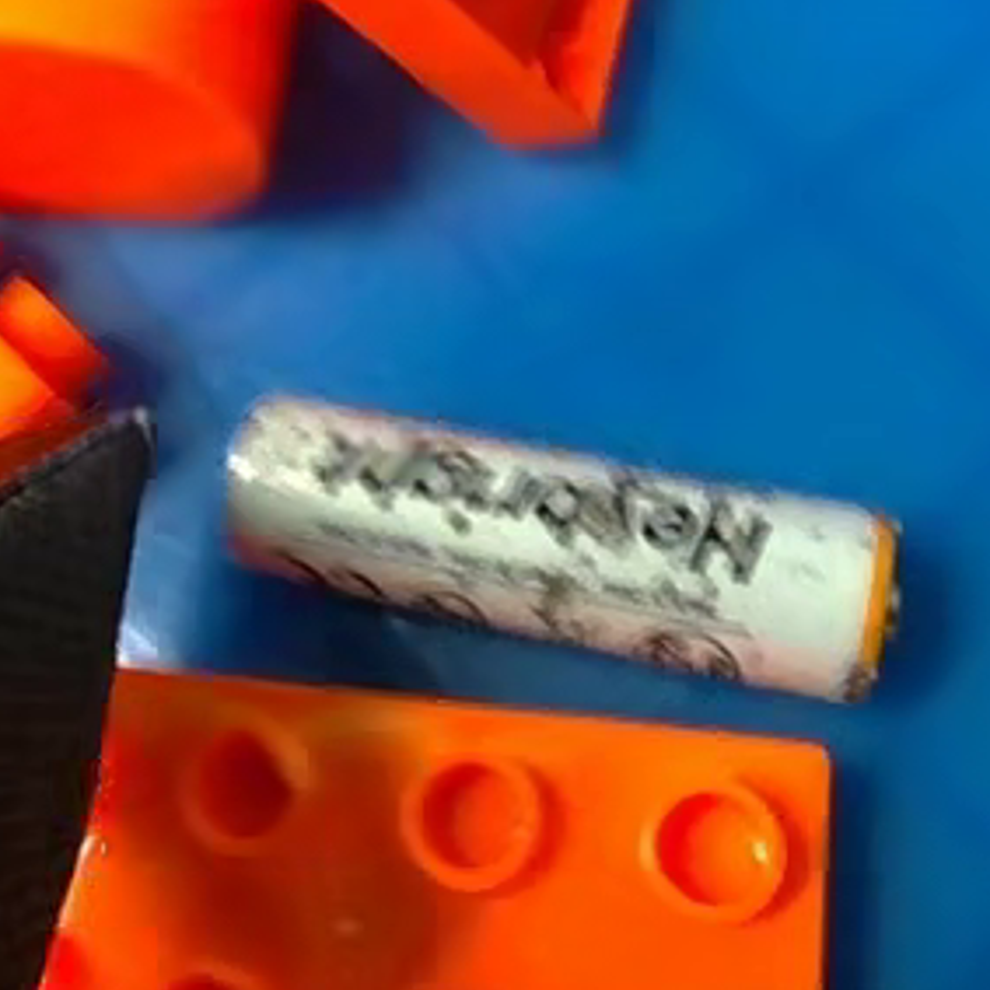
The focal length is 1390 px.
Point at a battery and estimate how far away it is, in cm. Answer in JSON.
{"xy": [683, 575], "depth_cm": 9.7}
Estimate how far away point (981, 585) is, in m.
0.104
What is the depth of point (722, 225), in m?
0.117
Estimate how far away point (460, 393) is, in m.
0.114
